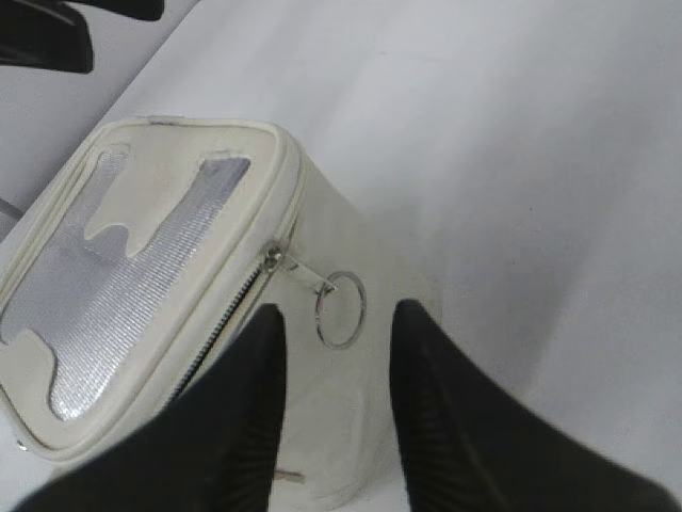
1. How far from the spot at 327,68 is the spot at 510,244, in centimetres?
23.1cm or so.
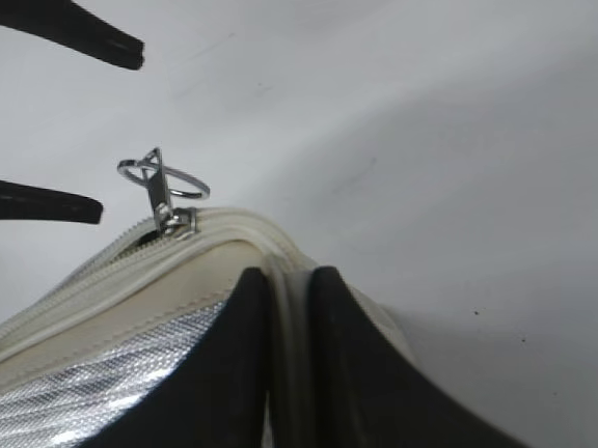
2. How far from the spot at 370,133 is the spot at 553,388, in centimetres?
14.4cm or so.
